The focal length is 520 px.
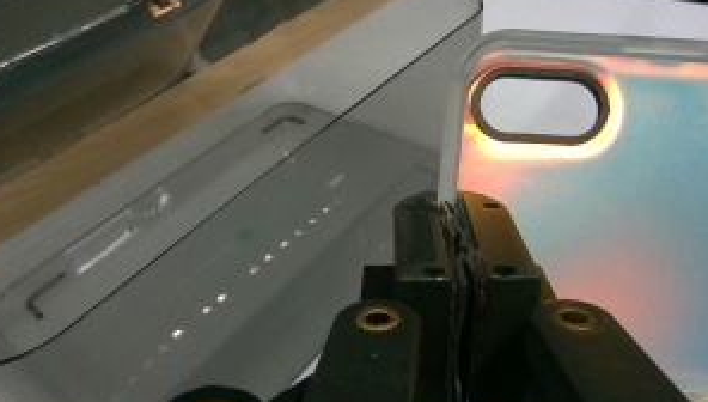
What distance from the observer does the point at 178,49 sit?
314mm

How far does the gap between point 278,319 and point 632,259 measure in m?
0.128

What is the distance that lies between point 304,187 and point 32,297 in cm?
18.5

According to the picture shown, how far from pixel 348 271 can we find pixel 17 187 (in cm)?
18.3

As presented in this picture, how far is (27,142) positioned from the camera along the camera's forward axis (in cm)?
27.3

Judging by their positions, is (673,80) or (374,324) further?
(673,80)

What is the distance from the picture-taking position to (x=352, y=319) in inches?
2.76

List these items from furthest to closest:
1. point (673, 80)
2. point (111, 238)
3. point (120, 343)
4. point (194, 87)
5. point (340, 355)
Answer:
point (194, 87) → point (111, 238) → point (120, 343) → point (673, 80) → point (340, 355)

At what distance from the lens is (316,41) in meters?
0.332

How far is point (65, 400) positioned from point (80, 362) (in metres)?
0.013

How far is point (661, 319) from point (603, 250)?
1.9 centimetres

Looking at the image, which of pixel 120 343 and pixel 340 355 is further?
pixel 120 343

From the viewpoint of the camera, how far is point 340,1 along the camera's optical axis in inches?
11.53

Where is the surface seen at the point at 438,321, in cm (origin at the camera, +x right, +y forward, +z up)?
(1.3, 7.5, -1.8)

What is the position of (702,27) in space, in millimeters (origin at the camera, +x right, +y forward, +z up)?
(266, 378, 133)

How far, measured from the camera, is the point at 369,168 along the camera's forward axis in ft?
0.659

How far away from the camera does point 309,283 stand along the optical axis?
0.653ft

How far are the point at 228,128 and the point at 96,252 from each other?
0.121 metres

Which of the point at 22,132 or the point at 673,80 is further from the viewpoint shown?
the point at 22,132

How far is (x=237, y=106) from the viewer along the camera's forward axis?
370 millimetres

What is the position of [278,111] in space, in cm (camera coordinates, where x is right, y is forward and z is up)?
(-5.2, 37.3, 6.3)

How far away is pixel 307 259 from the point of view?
19.2 centimetres

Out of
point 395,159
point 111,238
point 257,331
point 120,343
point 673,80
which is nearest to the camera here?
point 673,80
